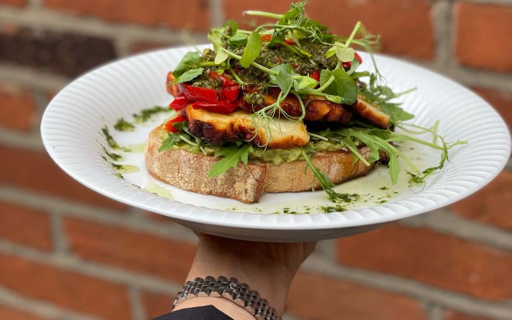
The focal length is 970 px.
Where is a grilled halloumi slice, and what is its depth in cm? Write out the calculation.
Pixel: (244, 128)
Edges: (188, 121), (308, 137)
Apparent size = sqrt((308 - 188)^2 + (137 - 121)^2) = 121 px
Real size: about 7.7 cm
Distance from the camera = focal length * real size / apparent size = 970 * 7.7 / 121 = 61.7 cm
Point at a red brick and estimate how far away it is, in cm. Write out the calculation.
Pixel: (130, 249)
Edges: (66, 233), (191, 264)
Apparent size = sqrt((191 - 66)^2 + (264 - 233)^2) = 129 px
Real size: about 14.4 cm
Distance from the camera = focal length * real size / apparent size = 970 * 14.4 / 129 = 108.3 cm
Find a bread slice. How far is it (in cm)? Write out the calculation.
Pixel: (247, 175)
Edges: (147, 169), (366, 173)
Apparent size = sqrt((366 - 147)^2 + (173 - 169)^2) = 219 px
Real size: about 14.3 cm
Distance from the camera = focal length * real size / apparent size = 970 * 14.3 / 219 = 63.3 cm
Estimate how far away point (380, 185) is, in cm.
64.0
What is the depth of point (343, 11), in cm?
87.8
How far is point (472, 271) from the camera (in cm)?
90.0
